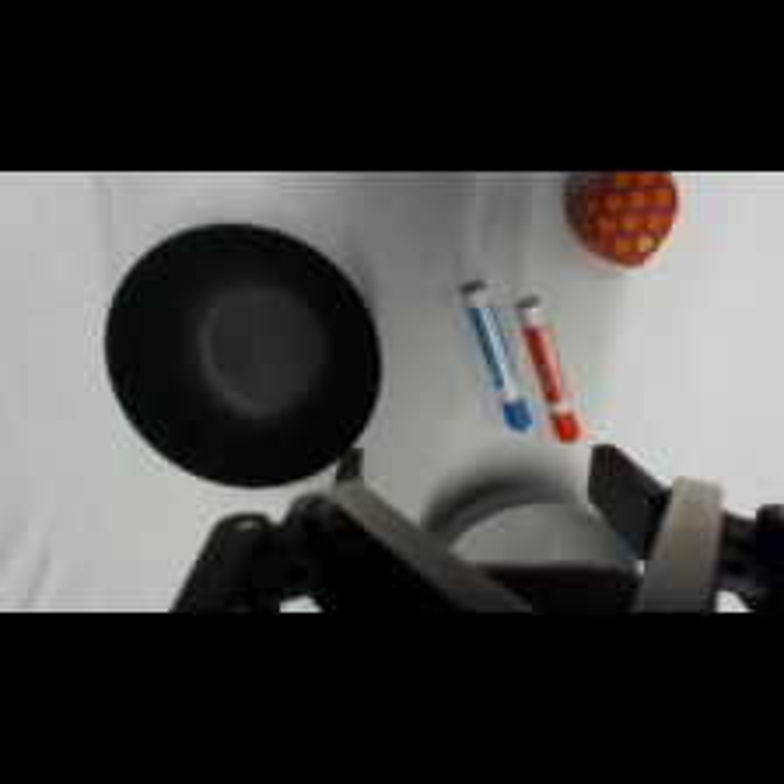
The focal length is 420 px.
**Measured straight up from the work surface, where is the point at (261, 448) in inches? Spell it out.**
one inch

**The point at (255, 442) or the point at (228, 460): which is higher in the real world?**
the point at (228, 460)

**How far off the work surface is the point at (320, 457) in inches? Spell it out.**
two inches

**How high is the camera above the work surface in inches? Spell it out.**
thirteen inches

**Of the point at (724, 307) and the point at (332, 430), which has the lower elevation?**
the point at (724, 307)

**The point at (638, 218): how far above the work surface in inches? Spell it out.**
two inches

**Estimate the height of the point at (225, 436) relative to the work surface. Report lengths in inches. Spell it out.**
one inch

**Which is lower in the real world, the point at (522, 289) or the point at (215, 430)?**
the point at (522, 289)

